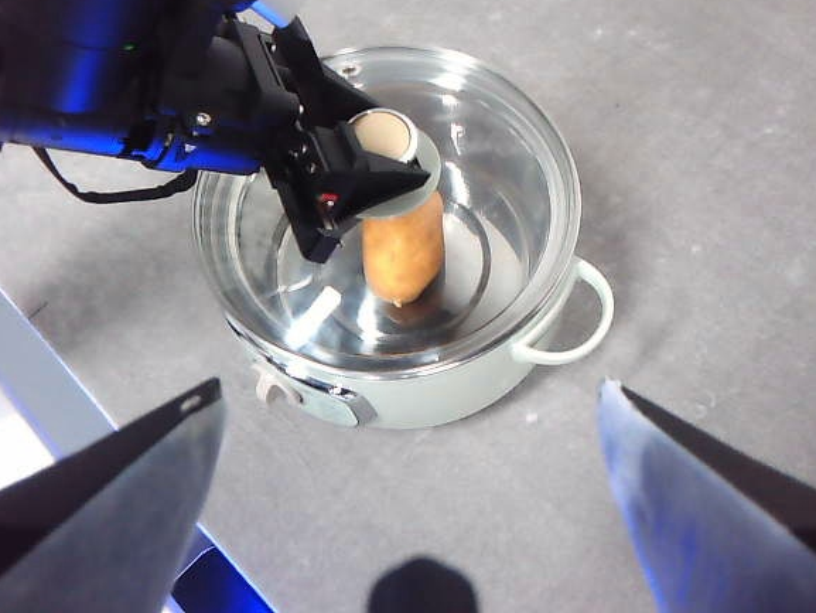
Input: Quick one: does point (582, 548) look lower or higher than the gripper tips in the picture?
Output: lower
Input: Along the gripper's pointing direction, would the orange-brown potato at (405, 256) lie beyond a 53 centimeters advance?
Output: no
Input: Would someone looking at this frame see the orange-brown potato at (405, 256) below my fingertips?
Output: no
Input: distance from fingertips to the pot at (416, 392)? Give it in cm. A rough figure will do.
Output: 25 centimeters
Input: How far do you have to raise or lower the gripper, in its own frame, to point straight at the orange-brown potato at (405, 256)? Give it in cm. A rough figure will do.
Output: down 7 centimeters
